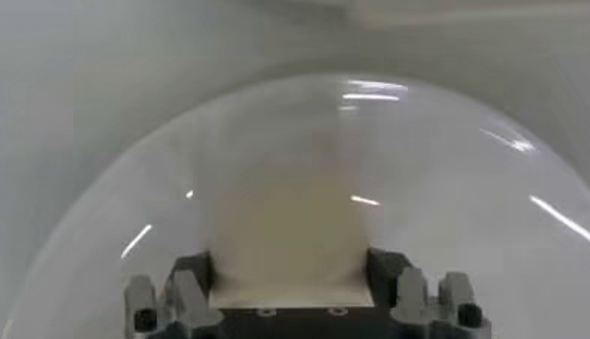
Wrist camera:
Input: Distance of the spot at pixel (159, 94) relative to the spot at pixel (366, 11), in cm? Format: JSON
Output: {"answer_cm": 11.1}
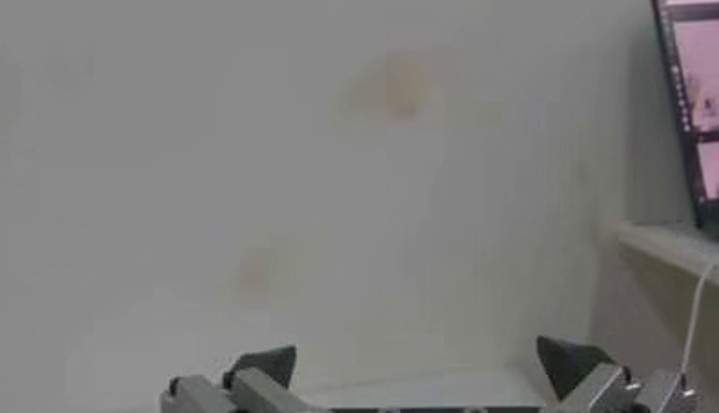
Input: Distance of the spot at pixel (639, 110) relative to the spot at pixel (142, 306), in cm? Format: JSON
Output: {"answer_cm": 59.0}
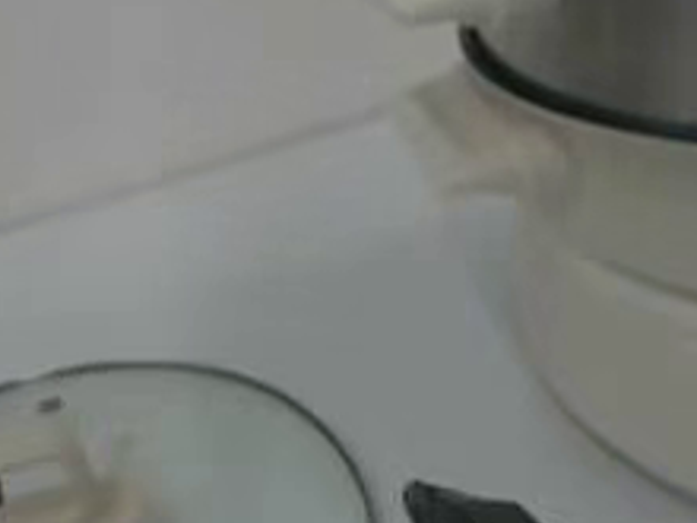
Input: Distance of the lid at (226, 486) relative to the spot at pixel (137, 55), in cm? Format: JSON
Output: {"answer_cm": 32.9}
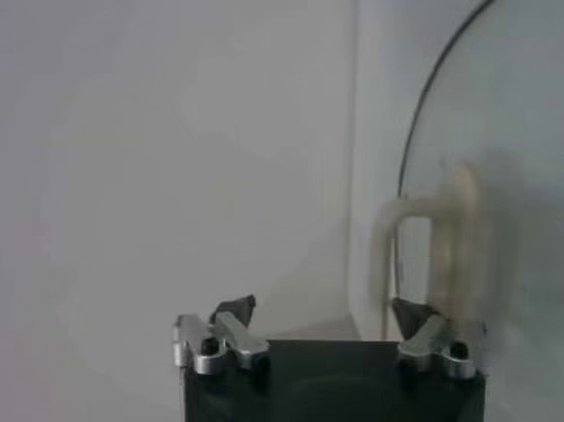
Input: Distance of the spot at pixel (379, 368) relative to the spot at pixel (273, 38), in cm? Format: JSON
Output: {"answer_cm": 42.4}
